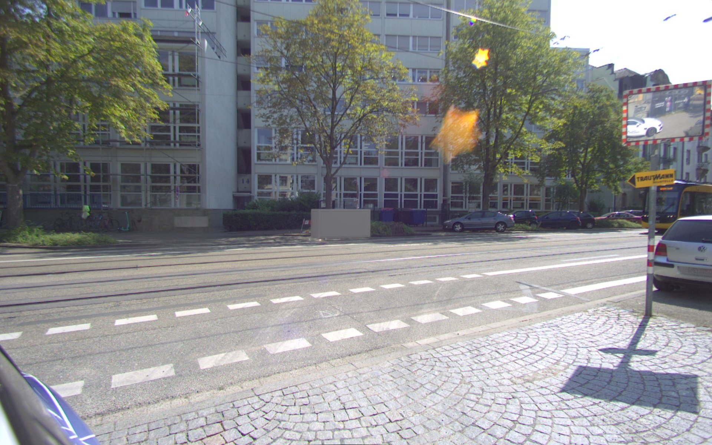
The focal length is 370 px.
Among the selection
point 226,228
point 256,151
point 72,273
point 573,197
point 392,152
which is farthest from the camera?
point 573,197

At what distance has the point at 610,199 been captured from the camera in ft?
155

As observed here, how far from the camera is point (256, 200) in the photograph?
3095cm

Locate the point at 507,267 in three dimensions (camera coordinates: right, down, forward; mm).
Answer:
(3796, 1102, 8966)

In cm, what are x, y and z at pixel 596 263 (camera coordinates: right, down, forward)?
(674, 111, 1011)

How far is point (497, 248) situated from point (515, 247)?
1.07 metres

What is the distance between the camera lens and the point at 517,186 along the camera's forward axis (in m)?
43.9

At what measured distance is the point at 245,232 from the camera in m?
22.2

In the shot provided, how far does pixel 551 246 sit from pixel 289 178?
26184mm

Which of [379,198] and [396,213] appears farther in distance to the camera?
[379,198]

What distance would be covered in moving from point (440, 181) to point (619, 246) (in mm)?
18804

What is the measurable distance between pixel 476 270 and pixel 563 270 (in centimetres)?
213

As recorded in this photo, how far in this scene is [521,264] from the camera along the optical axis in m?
9.53

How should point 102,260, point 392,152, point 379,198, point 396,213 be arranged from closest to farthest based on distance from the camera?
point 102,260, point 396,213, point 379,198, point 392,152

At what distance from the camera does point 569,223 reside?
29167mm

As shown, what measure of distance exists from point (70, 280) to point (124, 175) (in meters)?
19.0

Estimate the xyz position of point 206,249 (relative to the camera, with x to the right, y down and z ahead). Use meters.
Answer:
(-4.76, 0.91, 12.24)

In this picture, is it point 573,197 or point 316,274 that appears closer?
point 316,274

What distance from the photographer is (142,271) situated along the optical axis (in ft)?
25.6

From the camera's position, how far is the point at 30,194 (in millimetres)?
21473

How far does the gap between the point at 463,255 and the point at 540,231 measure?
56.3 feet

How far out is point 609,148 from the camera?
103 feet

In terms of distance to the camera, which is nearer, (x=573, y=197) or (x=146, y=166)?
(x=146, y=166)
